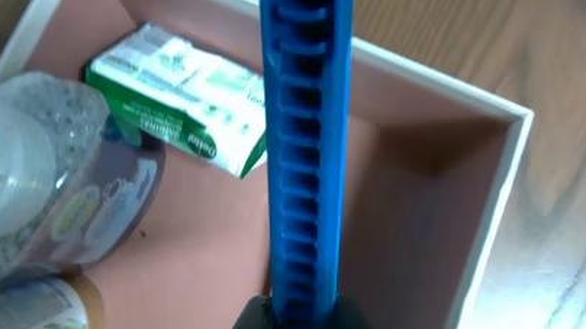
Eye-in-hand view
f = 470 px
Straight-line distance, the blue ribbed stick at [302, 109] to point [412, 206] in millimetres? 203mm
Of point [48, 232] and the blue ribbed stick at [302, 109], which one is farther from the camera? Point [48, 232]
Do you think point [13, 131] or point [122, 29] is closer to the camera? Point [13, 131]
Please compute the straight-line distance between point [48, 232] and point [13, 131]. (in millimetres) 42mm
At what distance from the camera does point [221, 41] appear in millimetres? 226mm
Depth check: which is nearer the camera, point [253, 99] or point [292, 268]? Point [292, 268]
How far away from the viewer does point [412, 206] sit in millimetres? 258mm
